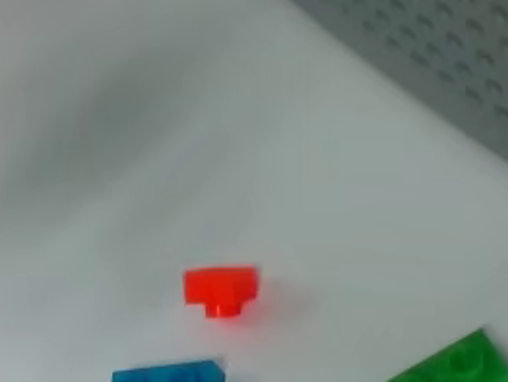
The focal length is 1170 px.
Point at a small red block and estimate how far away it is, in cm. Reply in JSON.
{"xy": [223, 289], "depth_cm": 32.5}
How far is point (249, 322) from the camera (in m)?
0.329
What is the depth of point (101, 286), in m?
0.358
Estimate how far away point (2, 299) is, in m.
0.372
